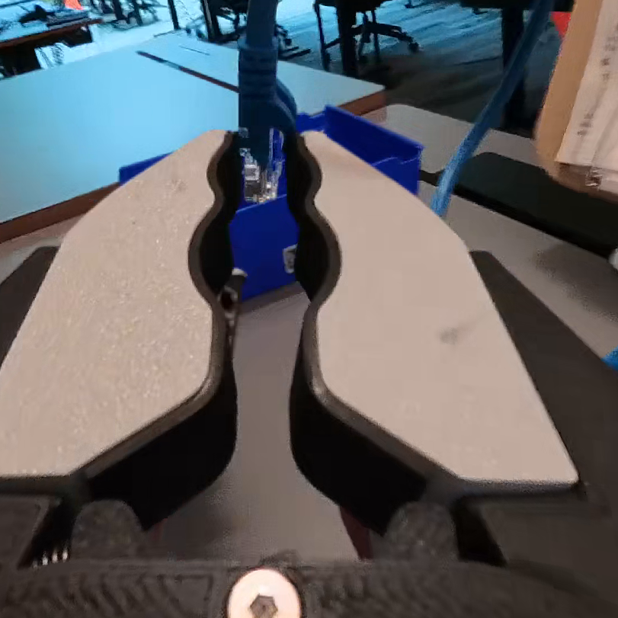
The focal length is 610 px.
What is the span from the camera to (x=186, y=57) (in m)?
1.55

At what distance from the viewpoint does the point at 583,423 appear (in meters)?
0.08

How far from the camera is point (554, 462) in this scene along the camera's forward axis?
0.238ft

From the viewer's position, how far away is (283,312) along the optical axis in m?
0.59

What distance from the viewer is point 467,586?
5.9 cm

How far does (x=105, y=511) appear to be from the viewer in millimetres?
64
